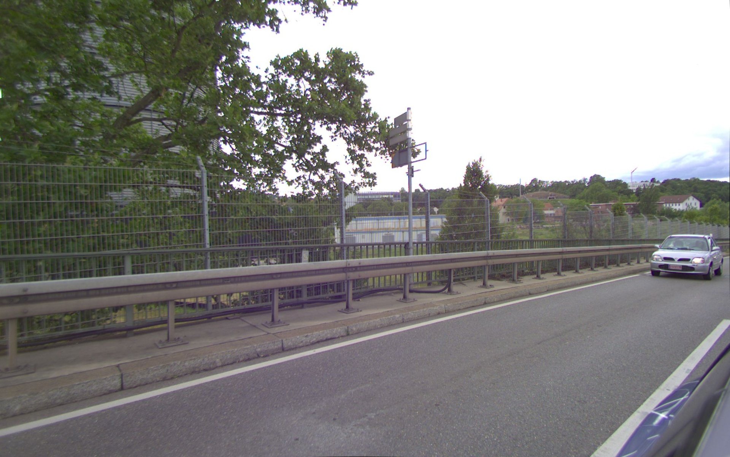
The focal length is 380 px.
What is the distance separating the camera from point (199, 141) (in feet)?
26.6

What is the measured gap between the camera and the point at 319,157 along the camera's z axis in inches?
354

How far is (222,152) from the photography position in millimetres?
8496

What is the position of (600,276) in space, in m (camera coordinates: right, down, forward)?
(7.22, 1.50, 11.32)

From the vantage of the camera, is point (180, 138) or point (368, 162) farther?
point (368, 162)

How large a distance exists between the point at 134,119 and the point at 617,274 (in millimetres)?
14236

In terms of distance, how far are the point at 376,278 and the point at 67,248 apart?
4.96 meters

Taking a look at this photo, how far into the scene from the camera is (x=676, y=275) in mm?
12371

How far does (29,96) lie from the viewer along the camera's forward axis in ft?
17.0

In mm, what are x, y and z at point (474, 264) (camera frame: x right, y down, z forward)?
(2440, 832, 8064)

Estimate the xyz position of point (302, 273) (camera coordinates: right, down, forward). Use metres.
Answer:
(-0.82, 0.67, 5.41)

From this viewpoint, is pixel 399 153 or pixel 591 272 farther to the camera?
pixel 591 272

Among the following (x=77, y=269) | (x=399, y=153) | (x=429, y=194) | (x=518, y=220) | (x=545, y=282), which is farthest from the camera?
(x=518, y=220)

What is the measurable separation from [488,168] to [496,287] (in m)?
6.73

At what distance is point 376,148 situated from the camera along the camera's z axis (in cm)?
1004

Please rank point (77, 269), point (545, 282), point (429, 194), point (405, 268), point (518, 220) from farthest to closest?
point (518, 220)
point (545, 282)
point (429, 194)
point (405, 268)
point (77, 269)

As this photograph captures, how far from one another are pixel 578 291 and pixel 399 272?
5004 mm

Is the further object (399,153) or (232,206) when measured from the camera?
(399,153)

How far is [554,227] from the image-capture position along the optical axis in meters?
13.0

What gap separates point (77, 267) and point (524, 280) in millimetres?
9039

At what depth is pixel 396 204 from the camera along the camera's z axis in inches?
317

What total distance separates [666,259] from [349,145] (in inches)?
440

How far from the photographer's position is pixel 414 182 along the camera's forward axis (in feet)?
28.3
